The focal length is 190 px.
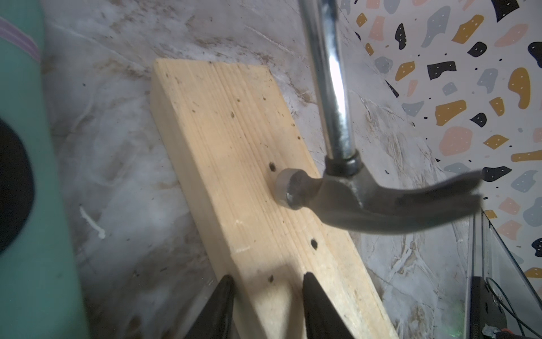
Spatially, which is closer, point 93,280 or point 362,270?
point 93,280

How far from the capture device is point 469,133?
1.248ft

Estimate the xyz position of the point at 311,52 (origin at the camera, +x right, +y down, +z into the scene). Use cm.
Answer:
(1.3, -3.5, 5.7)

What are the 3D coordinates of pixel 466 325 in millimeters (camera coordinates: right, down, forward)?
(247, 173, 234)

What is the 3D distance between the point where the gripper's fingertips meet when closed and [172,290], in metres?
0.051

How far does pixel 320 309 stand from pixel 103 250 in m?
0.102

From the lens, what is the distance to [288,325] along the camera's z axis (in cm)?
8.3

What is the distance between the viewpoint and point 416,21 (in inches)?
14.53

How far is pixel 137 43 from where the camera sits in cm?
13.5

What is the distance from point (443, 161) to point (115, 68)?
22.83 inches

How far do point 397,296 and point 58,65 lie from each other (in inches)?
12.22

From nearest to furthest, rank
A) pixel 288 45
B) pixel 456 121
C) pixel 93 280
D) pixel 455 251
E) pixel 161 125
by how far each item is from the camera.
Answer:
pixel 93 280, pixel 161 125, pixel 288 45, pixel 455 251, pixel 456 121

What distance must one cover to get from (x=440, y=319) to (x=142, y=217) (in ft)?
1.023

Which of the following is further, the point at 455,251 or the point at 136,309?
the point at 455,251

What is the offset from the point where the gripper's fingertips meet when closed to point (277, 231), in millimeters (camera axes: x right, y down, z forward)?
(5, -24, 2)

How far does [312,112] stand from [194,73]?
14.5 centimetres

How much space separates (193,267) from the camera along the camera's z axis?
10.8 centimetres

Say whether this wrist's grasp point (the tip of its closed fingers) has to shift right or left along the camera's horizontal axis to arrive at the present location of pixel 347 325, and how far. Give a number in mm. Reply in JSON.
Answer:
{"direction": "right", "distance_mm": 41}

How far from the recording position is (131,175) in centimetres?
10.7

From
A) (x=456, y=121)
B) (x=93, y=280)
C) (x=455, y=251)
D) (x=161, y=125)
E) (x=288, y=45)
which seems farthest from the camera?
(x=456, y=121)

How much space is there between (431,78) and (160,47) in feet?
1.601

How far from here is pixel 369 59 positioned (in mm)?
374

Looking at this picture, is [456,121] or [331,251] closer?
[331,251]

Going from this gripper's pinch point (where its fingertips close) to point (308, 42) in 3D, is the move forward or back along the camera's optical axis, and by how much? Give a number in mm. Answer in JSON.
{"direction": "back", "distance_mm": 39}

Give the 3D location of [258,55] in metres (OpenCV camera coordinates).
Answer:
(-0.010, -0.120, 0.202)

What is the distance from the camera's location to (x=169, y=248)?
10.5cm

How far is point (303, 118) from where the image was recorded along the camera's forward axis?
206 mm
